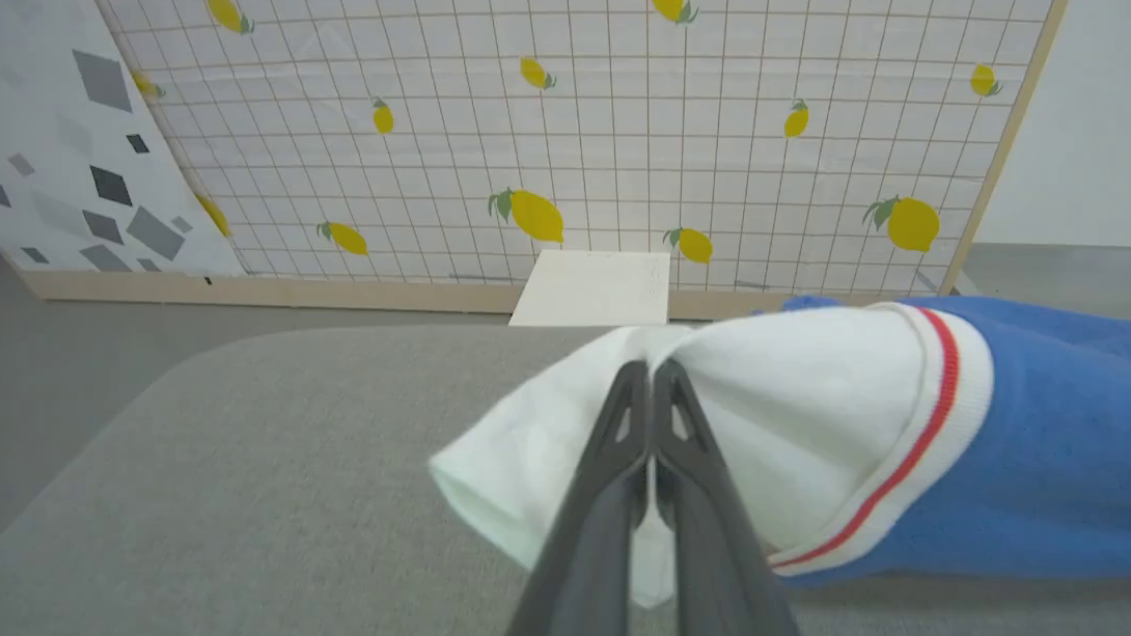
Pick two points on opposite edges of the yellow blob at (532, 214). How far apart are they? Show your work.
Actual span ≈ 11.3 cm
Opposite edges: (497, 193), (561, 232)
Span in the image = √((561 − 497)² + (232 − 193)²) = 75 px
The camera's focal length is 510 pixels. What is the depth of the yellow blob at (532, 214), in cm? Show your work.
Depth = focal length × actual span / span in the image = 510 × 11.3 / 75 = 76.8 cm
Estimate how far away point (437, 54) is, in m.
0.657
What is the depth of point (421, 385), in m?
0.298
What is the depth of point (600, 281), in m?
0.768
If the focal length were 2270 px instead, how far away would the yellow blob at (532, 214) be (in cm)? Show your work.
Depth = focal length × actual span / span in the image = 2270 × 11.3 / 75 = 342.0 cm
